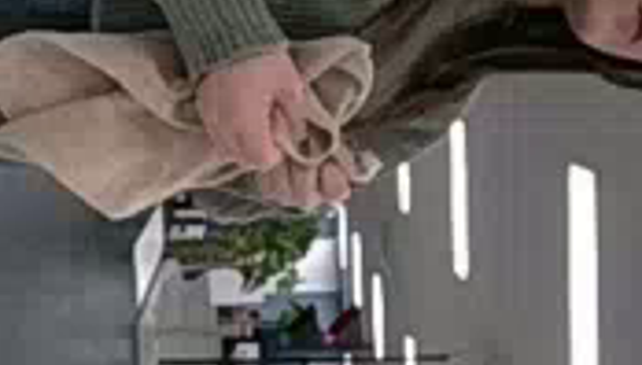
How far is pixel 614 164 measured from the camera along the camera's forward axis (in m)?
3.917

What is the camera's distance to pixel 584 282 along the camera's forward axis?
14.133 ft

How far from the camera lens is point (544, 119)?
15.676 feet

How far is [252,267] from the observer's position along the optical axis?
29.708 feet

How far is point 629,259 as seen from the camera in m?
3.873

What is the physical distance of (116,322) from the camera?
5563 mm

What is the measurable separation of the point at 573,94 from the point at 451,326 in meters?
3.371

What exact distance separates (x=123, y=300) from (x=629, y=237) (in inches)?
136.90

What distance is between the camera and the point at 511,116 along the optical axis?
535.0cm

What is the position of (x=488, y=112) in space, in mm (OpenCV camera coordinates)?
(1145, -504, 5816)

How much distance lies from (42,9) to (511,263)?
205.82 inches

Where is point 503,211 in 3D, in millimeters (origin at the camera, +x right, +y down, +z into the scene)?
(1184, 179, 5629)

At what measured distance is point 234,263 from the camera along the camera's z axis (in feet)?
29.586

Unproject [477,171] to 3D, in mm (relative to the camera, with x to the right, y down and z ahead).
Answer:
(1133, -99, 6219)

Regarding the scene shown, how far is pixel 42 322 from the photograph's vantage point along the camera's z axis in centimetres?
377.8
